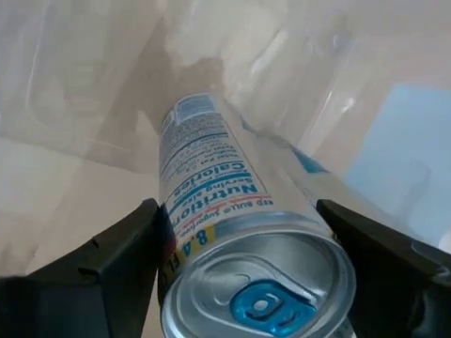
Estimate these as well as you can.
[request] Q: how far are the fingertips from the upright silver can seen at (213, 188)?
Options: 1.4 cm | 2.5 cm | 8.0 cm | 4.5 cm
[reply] 2.5 cm
